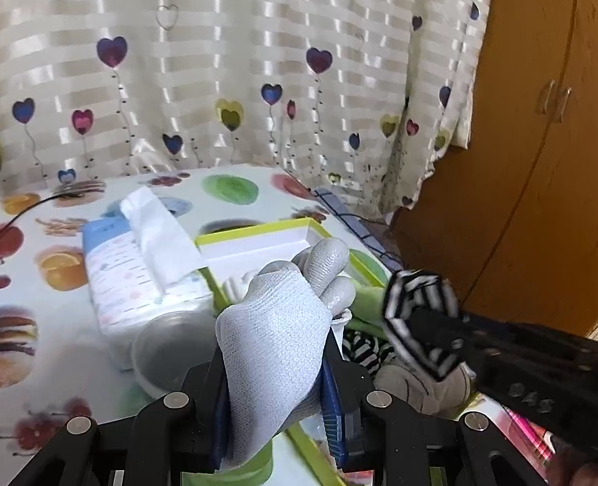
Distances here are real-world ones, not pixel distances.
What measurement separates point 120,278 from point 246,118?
543 mm

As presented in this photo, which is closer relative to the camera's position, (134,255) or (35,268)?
(134,255)

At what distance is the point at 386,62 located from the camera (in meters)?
0.751

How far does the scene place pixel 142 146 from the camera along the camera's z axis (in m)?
0.597

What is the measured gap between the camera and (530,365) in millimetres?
102

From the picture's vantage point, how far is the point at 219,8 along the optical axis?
0.492m

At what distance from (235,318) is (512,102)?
97.4 cm

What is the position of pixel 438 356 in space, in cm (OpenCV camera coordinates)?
(7.9, 6.3, 16.4)

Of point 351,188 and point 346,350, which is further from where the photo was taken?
point 351,188

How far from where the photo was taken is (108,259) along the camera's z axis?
0.225m

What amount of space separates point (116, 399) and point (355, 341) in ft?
0.637

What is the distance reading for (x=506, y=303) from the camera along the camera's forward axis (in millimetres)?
838

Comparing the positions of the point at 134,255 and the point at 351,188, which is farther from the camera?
the point at 351,188

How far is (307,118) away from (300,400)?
76.5 cm

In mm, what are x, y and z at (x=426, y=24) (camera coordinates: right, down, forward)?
(363, -599, 700)

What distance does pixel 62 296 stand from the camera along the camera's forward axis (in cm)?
26.0

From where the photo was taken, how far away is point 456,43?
702 mm

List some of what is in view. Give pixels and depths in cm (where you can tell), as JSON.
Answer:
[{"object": "tissue pack", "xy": [137, 264], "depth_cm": 22.3}, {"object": "clear bowl", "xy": [169, 354]}, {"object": "grey-and-white work glove", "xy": [280, 332], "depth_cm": 9.1}]
